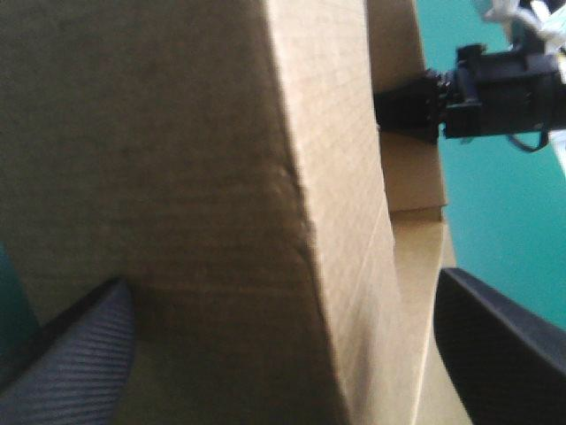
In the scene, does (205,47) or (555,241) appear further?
(555,241)

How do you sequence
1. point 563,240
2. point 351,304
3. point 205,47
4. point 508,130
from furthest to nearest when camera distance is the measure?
1. point 563,240
2. point 508,130
3. point 351,304
4. point 205,47

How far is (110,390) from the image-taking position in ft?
0.342

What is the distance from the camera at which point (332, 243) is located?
0.105m

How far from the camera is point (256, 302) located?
0.337 ft

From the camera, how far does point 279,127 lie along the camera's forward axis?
8.7cm

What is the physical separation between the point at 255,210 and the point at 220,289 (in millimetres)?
24

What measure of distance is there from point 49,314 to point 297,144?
97 mm

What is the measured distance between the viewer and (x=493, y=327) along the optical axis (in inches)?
3.58

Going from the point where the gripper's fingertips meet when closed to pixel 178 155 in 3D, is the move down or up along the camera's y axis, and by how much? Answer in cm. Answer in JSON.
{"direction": "up", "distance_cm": 3.9}

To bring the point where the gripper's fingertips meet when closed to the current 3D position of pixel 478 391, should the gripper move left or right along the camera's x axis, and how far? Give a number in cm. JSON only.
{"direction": "right", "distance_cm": 4.3}

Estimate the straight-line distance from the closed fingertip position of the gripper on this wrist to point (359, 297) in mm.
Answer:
21

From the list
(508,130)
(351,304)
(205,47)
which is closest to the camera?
(205,47)

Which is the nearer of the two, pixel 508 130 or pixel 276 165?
pixel 276 165

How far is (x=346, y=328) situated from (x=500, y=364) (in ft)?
0.111

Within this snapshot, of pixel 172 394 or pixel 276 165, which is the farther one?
pixel 172 394

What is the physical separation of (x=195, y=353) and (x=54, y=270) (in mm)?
48

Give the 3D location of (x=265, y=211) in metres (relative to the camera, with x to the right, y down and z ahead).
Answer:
(-0.003, 0.004, 0.094)

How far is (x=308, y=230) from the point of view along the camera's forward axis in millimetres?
93

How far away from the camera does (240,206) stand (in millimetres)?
96

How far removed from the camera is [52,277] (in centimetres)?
12.7

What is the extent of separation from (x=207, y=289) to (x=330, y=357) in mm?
33

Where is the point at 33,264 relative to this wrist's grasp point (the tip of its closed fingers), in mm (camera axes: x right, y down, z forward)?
(-73, -10, 9)

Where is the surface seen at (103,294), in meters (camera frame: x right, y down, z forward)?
(-0.042, 0.025, 0.104)

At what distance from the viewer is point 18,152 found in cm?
11.6

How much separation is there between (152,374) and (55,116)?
0.075 m

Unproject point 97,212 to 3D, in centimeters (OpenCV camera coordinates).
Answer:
(-4.6, 0.6, 11.2)
